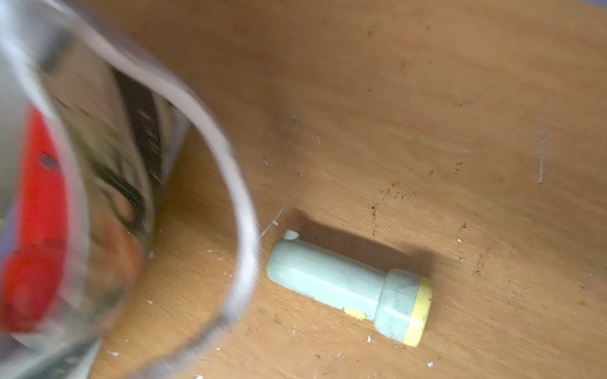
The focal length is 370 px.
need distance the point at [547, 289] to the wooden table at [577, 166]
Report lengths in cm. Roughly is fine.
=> Around 10cm
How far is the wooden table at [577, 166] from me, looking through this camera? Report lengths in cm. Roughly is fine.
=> Around 30cm
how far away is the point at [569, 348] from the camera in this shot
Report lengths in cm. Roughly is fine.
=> Around 26cm
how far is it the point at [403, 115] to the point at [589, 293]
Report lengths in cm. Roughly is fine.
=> Around 19cm
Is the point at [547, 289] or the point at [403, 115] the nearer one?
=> The point at [547, 289]
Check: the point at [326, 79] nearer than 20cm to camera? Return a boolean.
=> False
